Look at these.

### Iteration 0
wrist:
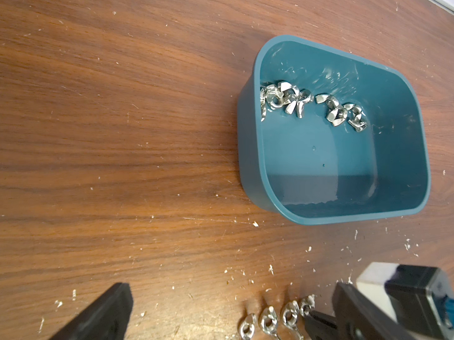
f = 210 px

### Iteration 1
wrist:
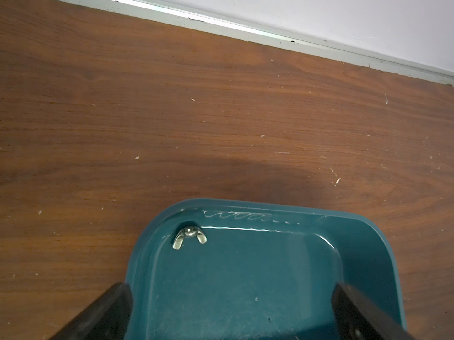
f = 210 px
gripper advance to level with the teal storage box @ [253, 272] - 3.7 in
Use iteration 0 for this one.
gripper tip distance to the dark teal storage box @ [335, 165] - 9.8 in
